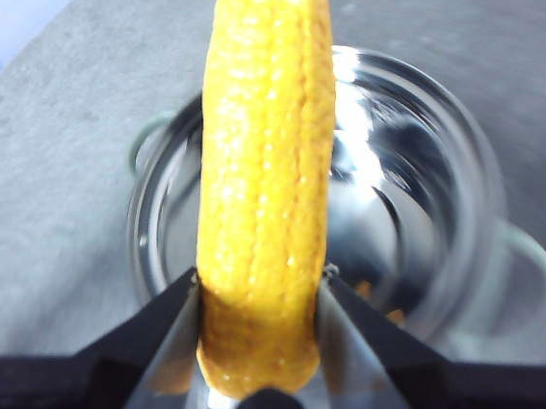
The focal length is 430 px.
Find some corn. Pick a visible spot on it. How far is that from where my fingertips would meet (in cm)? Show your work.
Where the fingertips would meet: at (263, 277), depth ≈ 13.4 cm
Corn: at (265, 157), depth ≈ 10.8 cm
Ahead = object depth - fingertip depth = 10.8 - 13.4 = -2.6 cm
Right of the fingertips ≈ 0.0 cm
Down from the fingertips ≈ -3.5 cm
Straight-line distance = √(ahead² + right² + down²) = √((-2.6)² + 0.0² + (-3.5)²) = 4.4 cm
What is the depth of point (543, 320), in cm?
31.9
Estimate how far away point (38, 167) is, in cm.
54.1
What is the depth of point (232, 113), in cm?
10.9
